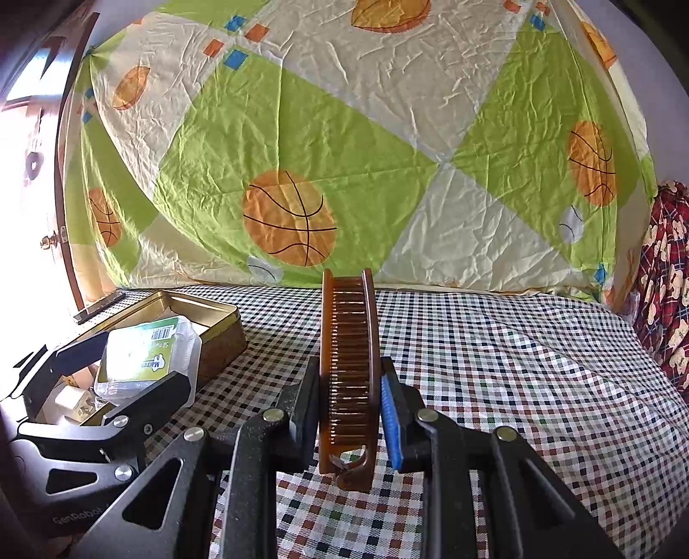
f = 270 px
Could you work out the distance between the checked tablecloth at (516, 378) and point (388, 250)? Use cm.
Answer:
Approximately 25.5 cm.
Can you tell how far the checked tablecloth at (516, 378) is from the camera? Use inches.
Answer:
Approximately 8.8 in.
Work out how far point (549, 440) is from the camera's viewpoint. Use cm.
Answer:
Approximately 14.4 cm.
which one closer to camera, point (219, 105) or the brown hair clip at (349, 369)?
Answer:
The brown hair clip at (349, 369).
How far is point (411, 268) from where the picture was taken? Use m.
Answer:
Approximately 0.404 m.
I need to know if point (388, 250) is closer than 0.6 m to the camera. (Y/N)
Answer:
Y.
